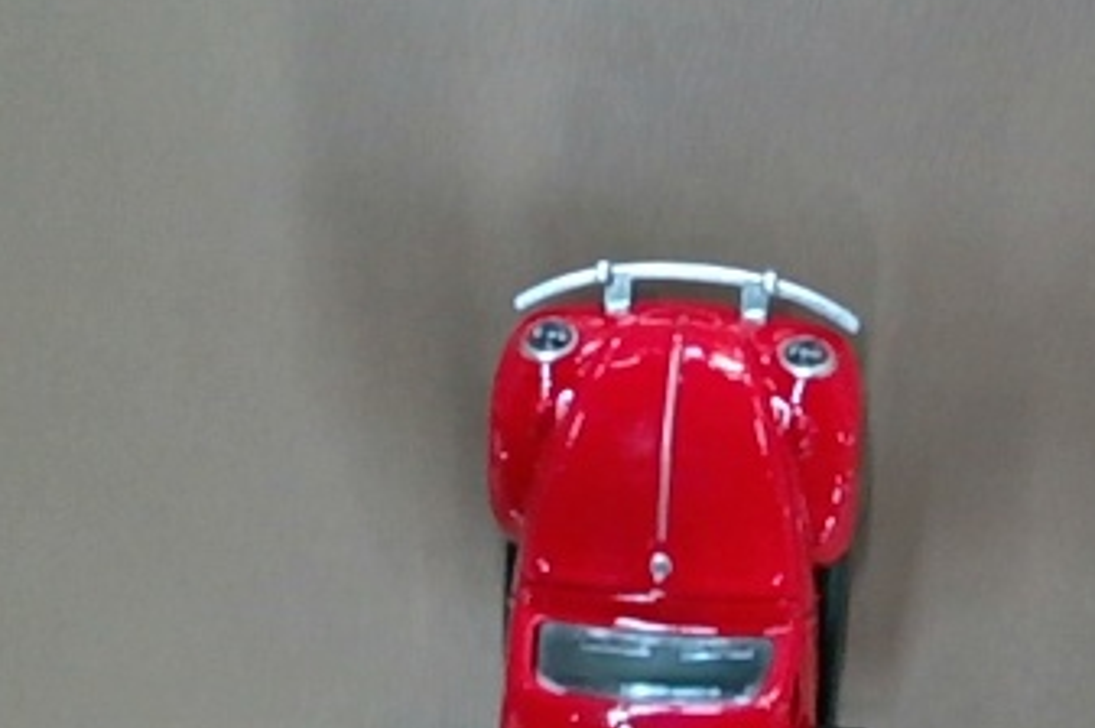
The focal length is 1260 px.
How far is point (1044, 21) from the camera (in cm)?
15.8
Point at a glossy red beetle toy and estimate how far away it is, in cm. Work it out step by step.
Location: (674, 433)
Endpoints: (507, 675), (822, 681)
Size in pixels = √((822 - 507)² + (681 - 675)²) = 315 px
Real size ≈ 3.4 cm
Distance from the camera = focal length × real size / size in pixels = 1260 × 3.4 / 315 = 13.6 cm
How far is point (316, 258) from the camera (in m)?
0.163
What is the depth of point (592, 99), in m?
0.160
